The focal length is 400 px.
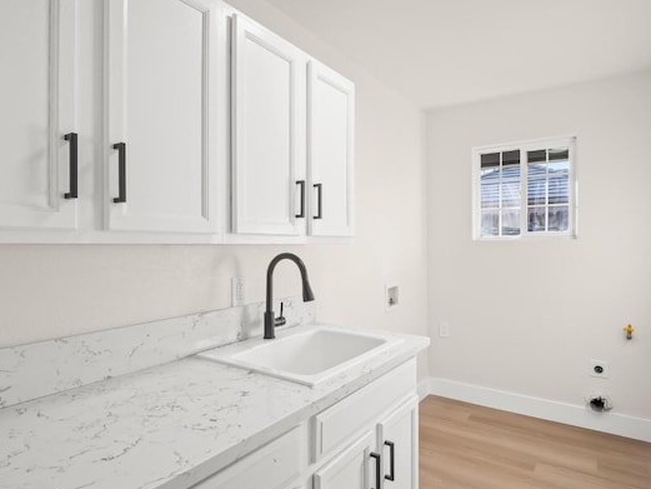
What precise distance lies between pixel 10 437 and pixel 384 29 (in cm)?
226

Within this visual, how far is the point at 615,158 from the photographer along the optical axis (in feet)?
8.88

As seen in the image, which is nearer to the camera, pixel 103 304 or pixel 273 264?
pixel 103 304

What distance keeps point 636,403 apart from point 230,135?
3.15 meters

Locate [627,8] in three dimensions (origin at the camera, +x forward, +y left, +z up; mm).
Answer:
(1880, -1509, 1179)

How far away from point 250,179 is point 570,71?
2484 millimetres

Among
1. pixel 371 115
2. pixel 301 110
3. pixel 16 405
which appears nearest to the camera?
pixel 16 405

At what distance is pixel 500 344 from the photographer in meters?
3.20

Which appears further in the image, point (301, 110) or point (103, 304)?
point (301, 110)

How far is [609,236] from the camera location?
2.75m

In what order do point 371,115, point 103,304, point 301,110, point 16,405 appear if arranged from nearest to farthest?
point 16,405 → point 103,304 → point 301,110 → point 371,115

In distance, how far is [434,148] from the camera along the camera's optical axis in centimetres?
352

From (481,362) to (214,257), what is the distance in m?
2.54

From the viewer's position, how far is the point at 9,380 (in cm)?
111

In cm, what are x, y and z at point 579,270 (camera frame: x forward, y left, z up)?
(287, -189, -19)

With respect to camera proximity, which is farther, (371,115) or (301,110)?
(371,115)

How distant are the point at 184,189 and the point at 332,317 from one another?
1413 mm

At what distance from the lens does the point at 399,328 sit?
311cm

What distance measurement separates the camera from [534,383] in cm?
305

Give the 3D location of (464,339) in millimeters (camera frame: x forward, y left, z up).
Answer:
(3381, -1193, -812)

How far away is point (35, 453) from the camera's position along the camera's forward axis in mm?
868

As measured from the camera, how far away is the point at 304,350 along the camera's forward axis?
186 cm

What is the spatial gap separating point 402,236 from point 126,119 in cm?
242
